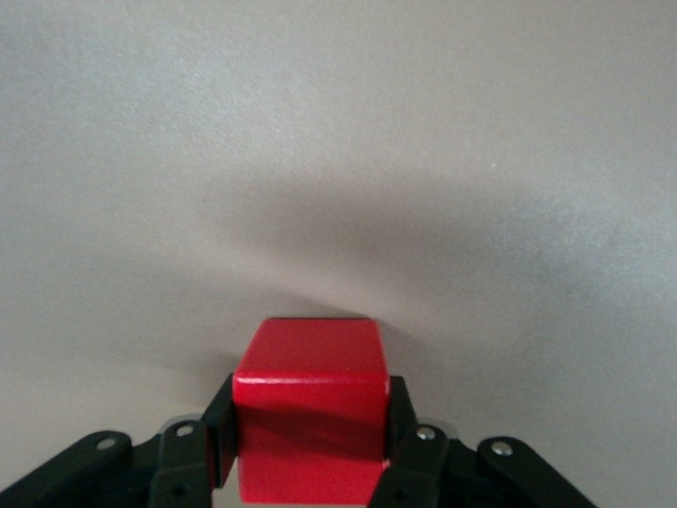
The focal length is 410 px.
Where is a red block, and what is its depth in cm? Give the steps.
Location: (311, 381)
Opposite edges: (236, 409), (386, 412)
Span in pixels = sqrt((386 - 236)^2 + (412 - 409)^2) = 150 px
Physical span: about 4.7 cm
Depth = focal length * physical span / span in pixels = 410 * 4.7 / 150 = 12.8 cm
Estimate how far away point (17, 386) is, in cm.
17.8
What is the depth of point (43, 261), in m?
0.166
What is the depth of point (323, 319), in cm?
17.2
